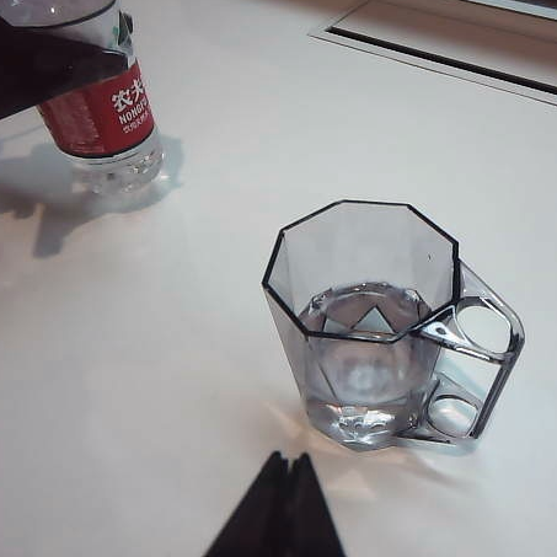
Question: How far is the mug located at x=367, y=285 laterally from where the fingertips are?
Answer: right 1.6 cm

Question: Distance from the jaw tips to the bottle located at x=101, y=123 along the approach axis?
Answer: 26.5 cm

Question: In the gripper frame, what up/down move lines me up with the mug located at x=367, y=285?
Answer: down 7.5 cm

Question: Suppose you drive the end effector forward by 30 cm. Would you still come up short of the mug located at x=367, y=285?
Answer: no

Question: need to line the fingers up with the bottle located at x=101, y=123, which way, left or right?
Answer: left

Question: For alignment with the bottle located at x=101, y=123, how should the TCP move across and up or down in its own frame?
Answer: left 14.3 cm, down 2.5 cm

